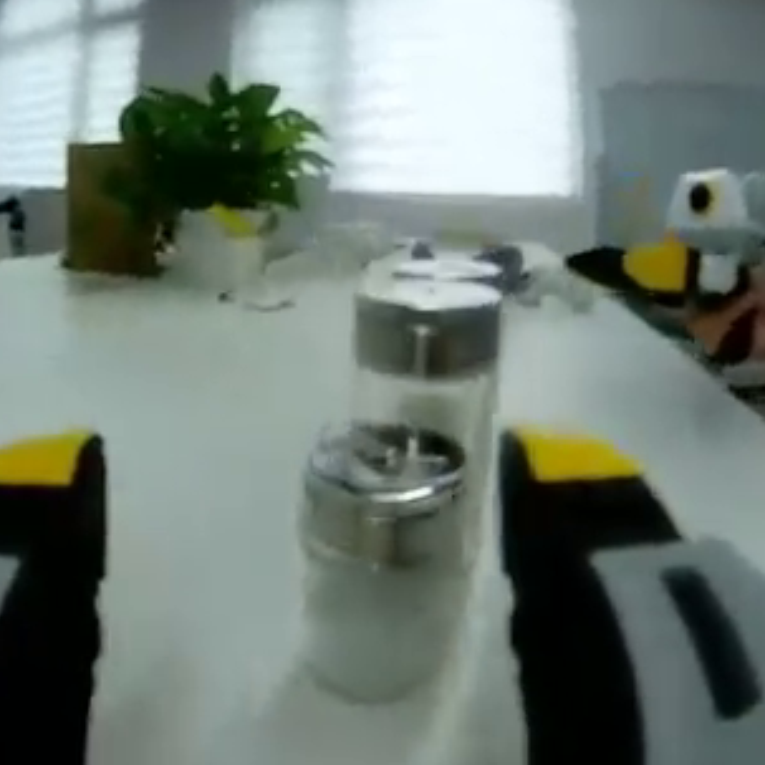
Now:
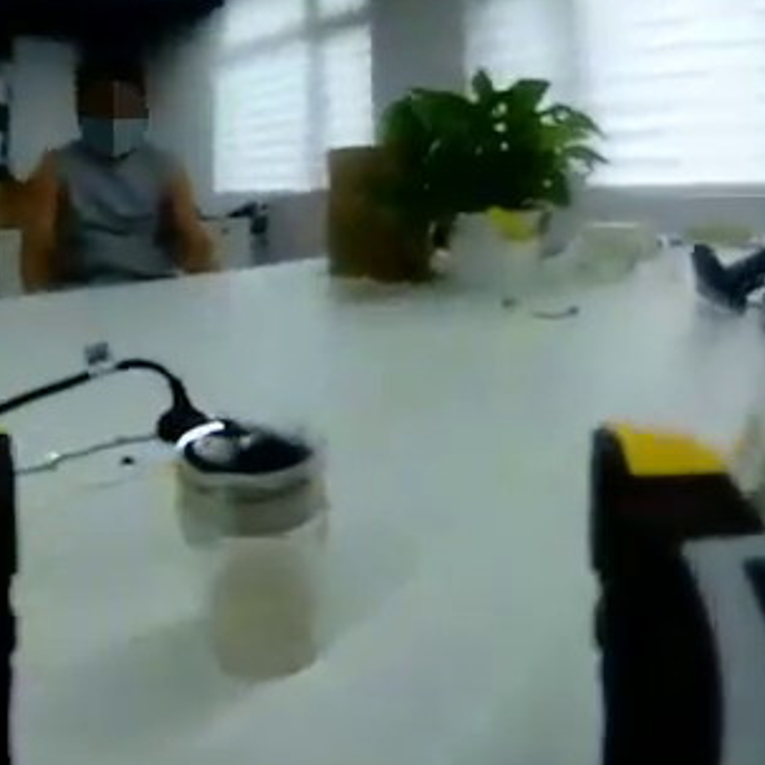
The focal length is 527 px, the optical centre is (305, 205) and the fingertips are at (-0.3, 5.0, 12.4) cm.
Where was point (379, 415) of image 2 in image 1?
[90, 399]
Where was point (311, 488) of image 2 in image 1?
out of view
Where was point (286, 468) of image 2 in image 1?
out of view
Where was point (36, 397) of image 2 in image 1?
out of view
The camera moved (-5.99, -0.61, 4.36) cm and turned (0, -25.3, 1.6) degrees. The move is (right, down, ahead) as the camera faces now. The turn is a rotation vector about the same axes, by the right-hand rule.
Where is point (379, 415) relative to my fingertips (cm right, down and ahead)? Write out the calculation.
Match in image 1: (90, 399)
Lens distortion: too large to triangulate
Estimated depth ≈ 36.4 cm
Right of the camera ≈ 5.5 cm
Down from the camera ≈ 15.5 cm
Offset = (right, down, depth) - fingertips = (5.5, 15.5, 36.4) - (-0.3, 5.0, 12.4) = (5.8, 10.5, 24.0) cm
Would closing now pinch that exact spot? no
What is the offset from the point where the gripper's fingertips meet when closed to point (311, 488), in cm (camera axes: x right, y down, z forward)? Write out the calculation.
Match in image 1: out of view, so can't triangulate
Estimated depth ≈ 13.1 cm
Right of the camera ≈ 0.2 cm
Down from the camera ≈ 7.8 cm
Offset = (right, down, depth) - fingertips = (0.2, 7.8, 13.1) - (-0.3, 5.0, 12.4) = (0.5, 2.8, 0.7) cm
Would closing now pinch that exact spot? no
